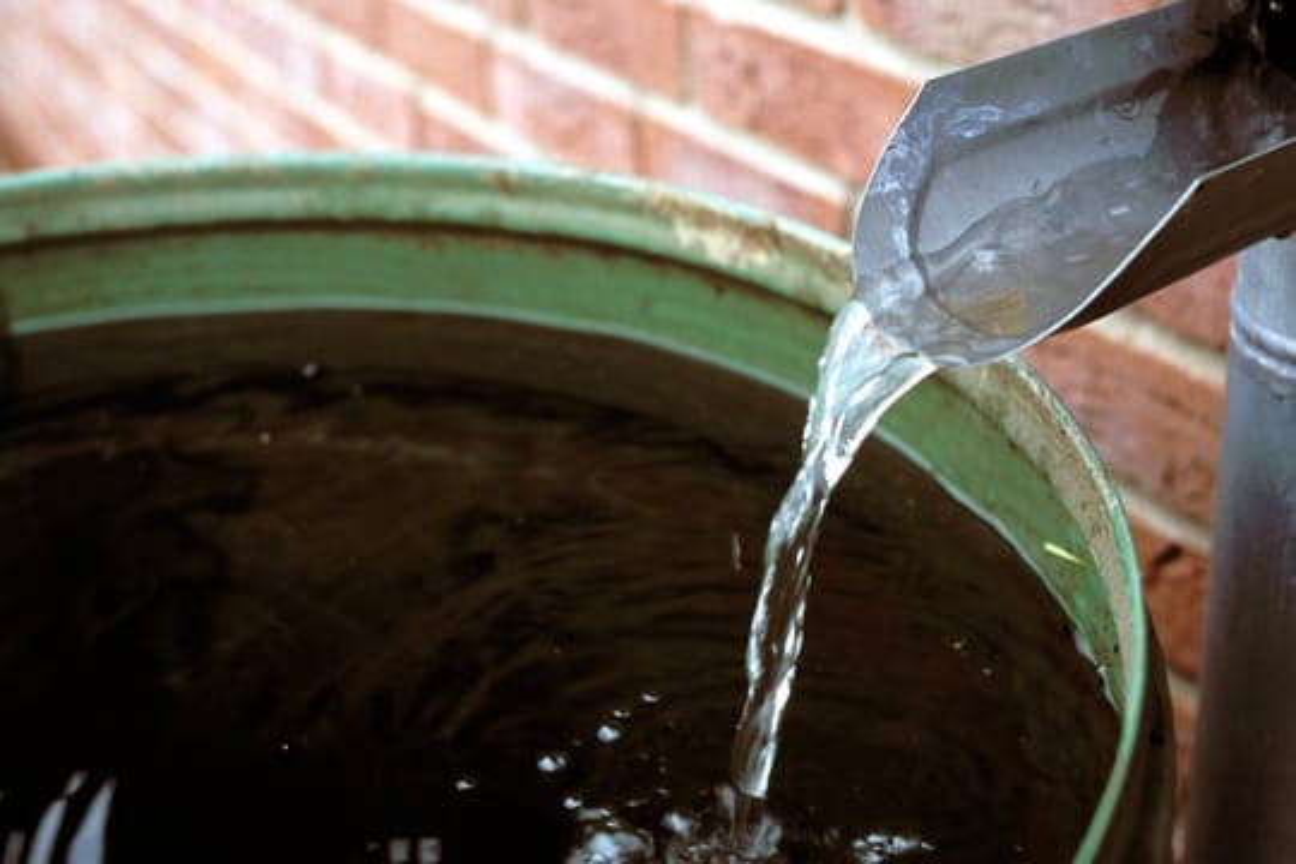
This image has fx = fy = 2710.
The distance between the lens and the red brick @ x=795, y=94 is 217.9 cm.
